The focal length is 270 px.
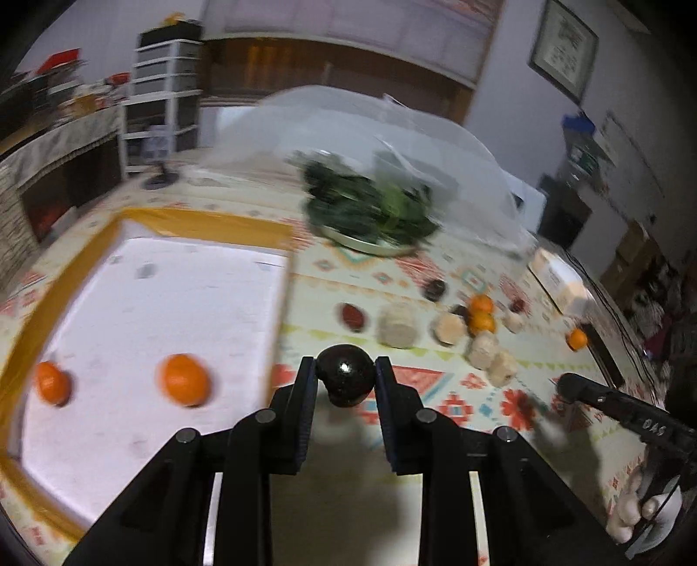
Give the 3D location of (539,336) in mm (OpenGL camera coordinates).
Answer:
(281, -60, -312)

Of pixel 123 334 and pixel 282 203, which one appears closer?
pixel 123 334

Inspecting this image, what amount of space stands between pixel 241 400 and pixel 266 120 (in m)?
0.47

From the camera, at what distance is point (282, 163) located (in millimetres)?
447

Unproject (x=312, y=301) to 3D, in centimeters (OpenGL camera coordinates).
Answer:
(-3.2, -0.6, -25.9)

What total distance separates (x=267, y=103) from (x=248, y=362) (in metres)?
0.46

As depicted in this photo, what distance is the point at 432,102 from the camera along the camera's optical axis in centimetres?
114.6

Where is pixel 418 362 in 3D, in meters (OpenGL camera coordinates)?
(0.067, -0.062, -0.235)

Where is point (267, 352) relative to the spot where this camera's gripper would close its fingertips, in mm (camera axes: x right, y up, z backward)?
(-61, -10, -70)

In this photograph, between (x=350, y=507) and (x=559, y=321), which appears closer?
(x=350, y=507)

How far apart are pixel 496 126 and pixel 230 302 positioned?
1.60 meters

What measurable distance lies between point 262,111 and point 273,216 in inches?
9.33

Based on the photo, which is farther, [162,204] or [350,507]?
[162,204]

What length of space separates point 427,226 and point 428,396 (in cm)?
22.3

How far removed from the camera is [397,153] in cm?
49.3

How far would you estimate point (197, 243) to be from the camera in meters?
0.27

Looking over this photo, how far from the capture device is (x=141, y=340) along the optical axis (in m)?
0.17

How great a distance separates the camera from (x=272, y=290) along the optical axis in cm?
25.1

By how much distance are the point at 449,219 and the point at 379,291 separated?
26.0 cm

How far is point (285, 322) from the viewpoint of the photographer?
0.761 ft

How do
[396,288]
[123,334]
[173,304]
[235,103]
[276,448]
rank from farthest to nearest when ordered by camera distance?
[235,103], [396,288], [173,304], [123,334], [276,448]

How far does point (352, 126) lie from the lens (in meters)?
0.47

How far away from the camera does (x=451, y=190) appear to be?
17.04 inches

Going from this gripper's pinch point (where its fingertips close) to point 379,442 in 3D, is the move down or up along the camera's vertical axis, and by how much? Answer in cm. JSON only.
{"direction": "down", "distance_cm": 7.2}

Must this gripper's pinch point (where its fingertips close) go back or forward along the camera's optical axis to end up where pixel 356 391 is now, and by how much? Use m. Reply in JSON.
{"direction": "back", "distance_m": 0.025}

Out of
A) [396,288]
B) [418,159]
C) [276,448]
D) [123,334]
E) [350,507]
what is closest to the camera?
[276,448]

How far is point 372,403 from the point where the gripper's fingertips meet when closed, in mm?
83
